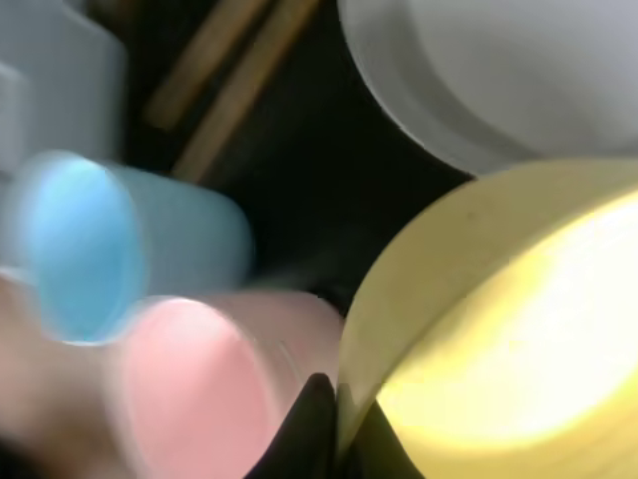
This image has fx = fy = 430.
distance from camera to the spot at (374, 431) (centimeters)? ~6.7 centimeters
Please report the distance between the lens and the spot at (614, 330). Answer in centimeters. ~12.8 centimeters
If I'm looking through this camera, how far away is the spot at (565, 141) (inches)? ~6.5 inches
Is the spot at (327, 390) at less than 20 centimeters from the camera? Yep
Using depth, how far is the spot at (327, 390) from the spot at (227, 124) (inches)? ~7.6 inches
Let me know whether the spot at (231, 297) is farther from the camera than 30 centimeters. Nope
